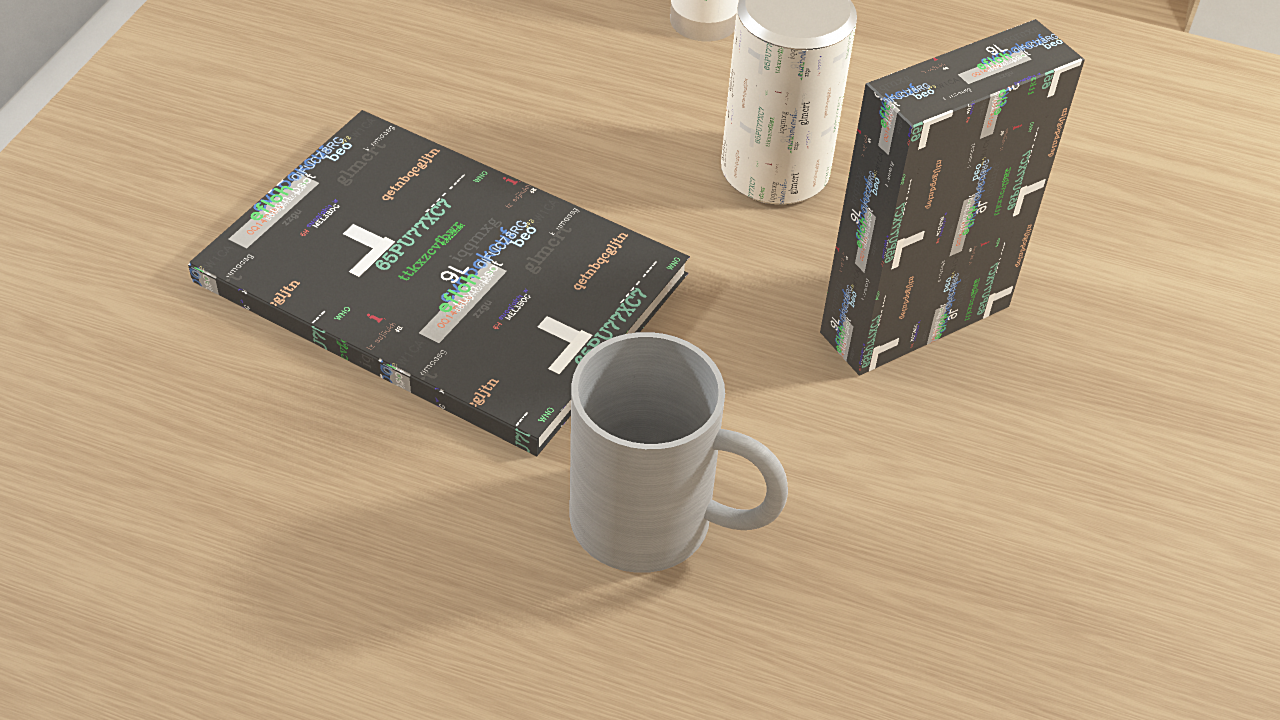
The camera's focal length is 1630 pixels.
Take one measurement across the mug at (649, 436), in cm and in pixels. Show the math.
Actual size ≈ 11.3 cm
Endpoints: (607, 340), (698, 546)
Apparent size = √((698 − 607)² + (546 − 340)²) = 225 px
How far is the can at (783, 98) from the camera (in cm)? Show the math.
Actual size ≈ 6.4 cm
Endpoints: (728, 93), (841, 105)
Apparent size = √((841 − 728)² + (105 − 93)²) = 114 px
Depth = focal length × actual size / apparent size = 1630 × 6.4 / 114 = 91.5 cm
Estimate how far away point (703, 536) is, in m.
0.800
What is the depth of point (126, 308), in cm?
89.0
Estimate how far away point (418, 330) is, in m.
0.869
